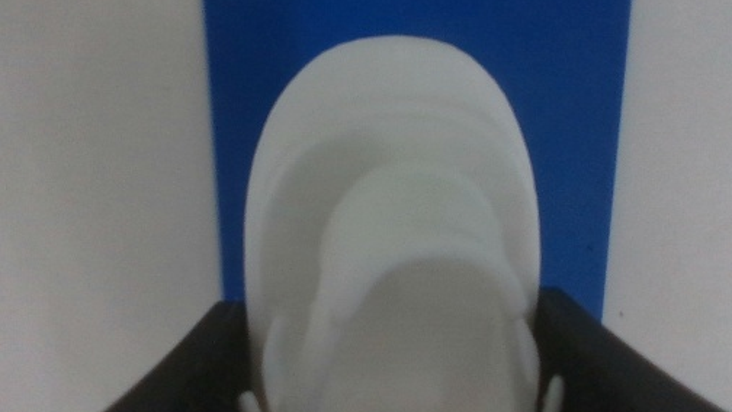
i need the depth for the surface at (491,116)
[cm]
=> 14.1cm.
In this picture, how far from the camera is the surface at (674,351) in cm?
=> 16.8cm.
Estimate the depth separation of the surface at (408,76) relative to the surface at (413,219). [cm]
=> 2.3cm.
